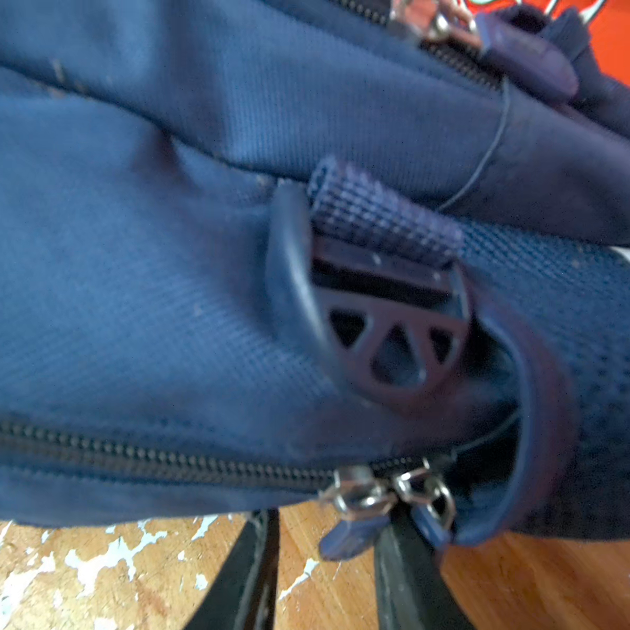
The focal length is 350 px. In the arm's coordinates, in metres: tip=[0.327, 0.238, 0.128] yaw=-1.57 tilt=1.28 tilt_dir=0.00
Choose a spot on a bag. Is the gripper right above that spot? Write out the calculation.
Bag: at (71, 129)
Spot straight below the gripper: (321, 593)
Error right in the picture ≈ -0.039 m
Error up in the picture ≈ 0.024 m
Picture right, in the arm's axes = (cos(yaw), sin(yaw)) = (cos(-1.57), sin(-1.57)) = (0.001, -1.000)
Picture up, in the arm's axes = (-sin(yaw), cos(yaw)) = (1.000, 0.001)
Move = error right * picture right + error up * picture up = -0.039 * (0.001, -1.000) + 0.024 * (1.000, 0.001) = (0.024, 0.039) m
Goal = tip + move = (0.327, 0.238) + (0.024, 0.039) = (0.351, 0.277) m
Distance to move = sqrt(0.024^2 + 0.039^2) = 0.046 m
Lined up (within 0.02 m)? 0.046 >= 0.02, so no
